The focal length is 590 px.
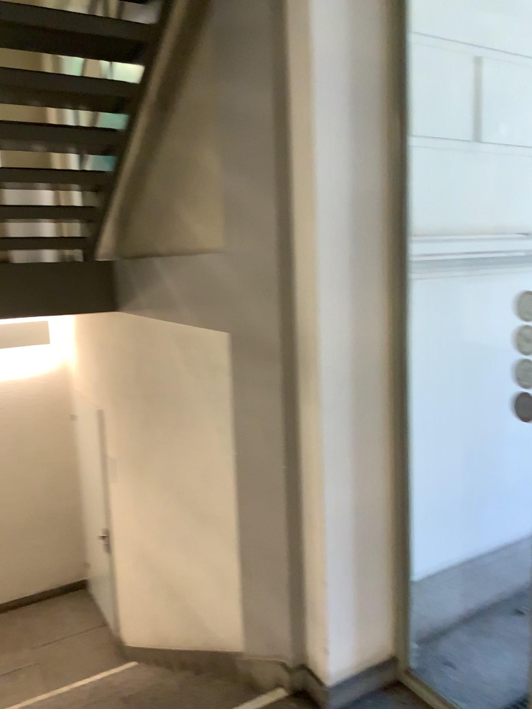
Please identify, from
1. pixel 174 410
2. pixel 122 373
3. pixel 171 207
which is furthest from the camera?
pixel 122 373

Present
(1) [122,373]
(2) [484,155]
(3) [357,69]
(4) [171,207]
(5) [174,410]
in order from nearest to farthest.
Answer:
1. (3) [357,69]
2. (2) [484,155]
3. (4) [171,207]
4. (5) [174,410]
5. (1) [122,373]

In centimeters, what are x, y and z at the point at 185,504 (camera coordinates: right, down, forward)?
(-46, 92, 346)

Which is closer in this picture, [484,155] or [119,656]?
[484,155]

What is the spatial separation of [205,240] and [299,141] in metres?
0.67

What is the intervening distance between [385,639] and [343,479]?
766 mm

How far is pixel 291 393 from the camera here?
7.66ft

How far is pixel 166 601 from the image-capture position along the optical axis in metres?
3.92

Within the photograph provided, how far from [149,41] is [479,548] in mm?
2848

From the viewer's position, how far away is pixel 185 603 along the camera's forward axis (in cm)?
367

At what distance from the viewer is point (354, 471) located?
2.30m

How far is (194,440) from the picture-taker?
3209 mm

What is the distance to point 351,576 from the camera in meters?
2.36

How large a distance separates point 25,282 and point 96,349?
0.82 m

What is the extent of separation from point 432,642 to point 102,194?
2.98 m

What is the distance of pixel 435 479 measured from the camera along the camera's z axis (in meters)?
2.67

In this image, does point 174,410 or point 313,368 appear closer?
point 313,368

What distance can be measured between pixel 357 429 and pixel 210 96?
63.8 inches

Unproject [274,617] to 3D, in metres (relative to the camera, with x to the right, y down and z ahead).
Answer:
(0.04, 1.22, 2.64)

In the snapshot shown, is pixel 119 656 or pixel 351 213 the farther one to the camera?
pixel 119 656

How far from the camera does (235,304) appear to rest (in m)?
2.51

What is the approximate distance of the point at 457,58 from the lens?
2479mm

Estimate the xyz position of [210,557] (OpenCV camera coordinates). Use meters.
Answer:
(-0.30, 1.15, 3.23)
